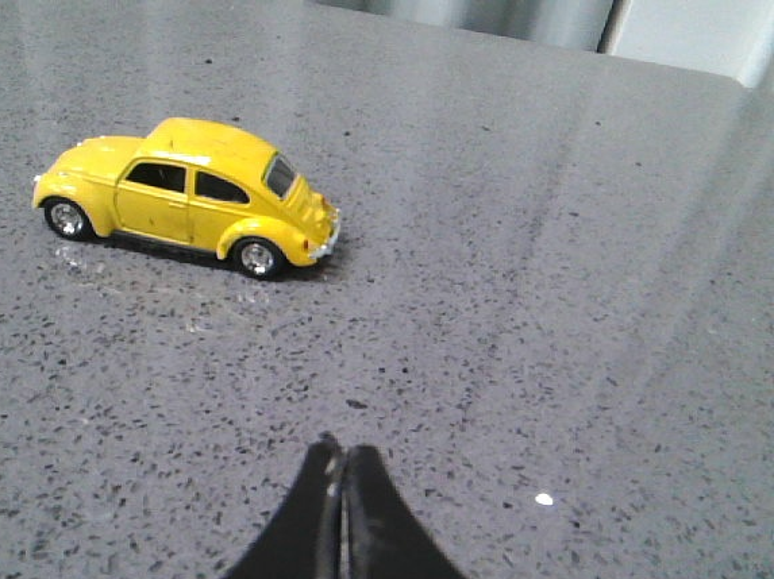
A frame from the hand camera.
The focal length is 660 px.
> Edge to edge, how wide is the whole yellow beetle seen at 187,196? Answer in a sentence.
It measures about 4.7 cm.
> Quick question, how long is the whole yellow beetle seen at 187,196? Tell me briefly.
Roughly 10.5 cm at its longest.
